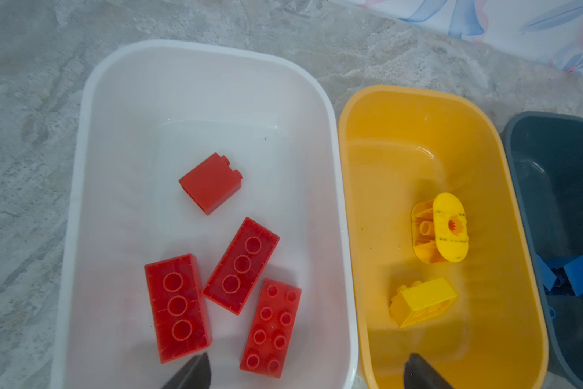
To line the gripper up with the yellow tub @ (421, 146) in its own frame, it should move 132 mm right and 39 mm up.
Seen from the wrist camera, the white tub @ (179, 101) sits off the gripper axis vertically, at 82 mm up.
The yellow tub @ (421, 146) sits 261 mm from the gripper's fingertips.
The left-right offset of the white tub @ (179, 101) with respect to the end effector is 105 mm left.
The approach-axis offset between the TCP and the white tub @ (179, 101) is 169 mm.
